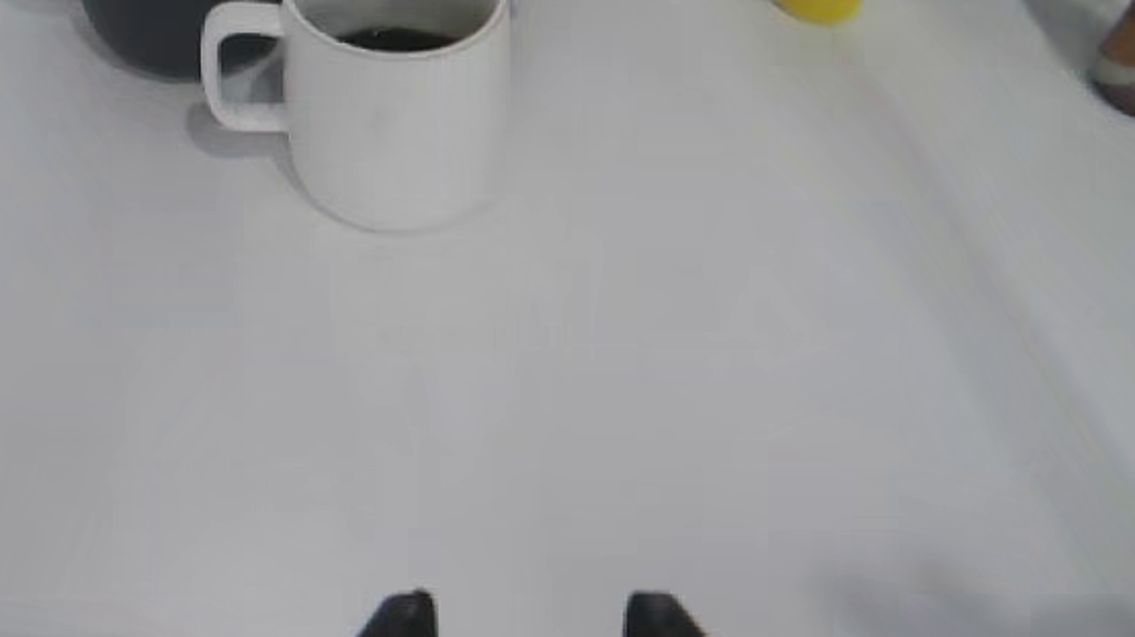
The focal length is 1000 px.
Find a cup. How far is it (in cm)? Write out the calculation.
Position in the image: (394, 80)
Edges: (203, 86), (507, 86)
Size in pixels = 507 - 203 = 304 px
True size ≈ 11.7 cm
Depth = focal length · true size / size in pixels = 1000 · 11.7 / 304 = 38.5 cm
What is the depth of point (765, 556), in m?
0.347
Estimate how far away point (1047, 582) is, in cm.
35.1
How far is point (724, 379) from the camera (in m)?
0.387
